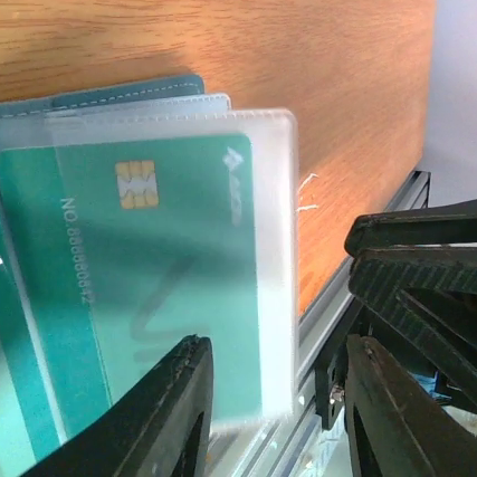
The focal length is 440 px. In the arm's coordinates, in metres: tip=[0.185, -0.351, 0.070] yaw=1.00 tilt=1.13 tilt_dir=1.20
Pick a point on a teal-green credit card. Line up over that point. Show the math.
Teal-green credit card: pixel (135, 231)
Where the gripper would land: (153, 322)
Offset right in the picture ~ -0.002 m
Offset up in the picture ~ 0.025 m
Picture right, in the arm's axes = (cos(yaw), sin(yaw)) = (cos(1.00), sin(1.00)) = (0.540, 0.841)
Picture up, in the arm's axes = (-sin(yaw), cos(yaw)) = (-0.841, 0.540)
Move = offset right * picture right + offset up * picture up = -0.002 * (0.540, 0.841) + 0.025 * (-0.841, 0.540) = (-0.022, 0.012) m
New position = tip + move = (0.185, -0.351) + (-0.022, 0.012) = (0.163, -0.339) m
Distance to move = sqrt((-0.022)**2 + 0.012**2) = 0.025 m
Lined up already (within 0.02 m)? 0.025 >= 0.02, so no
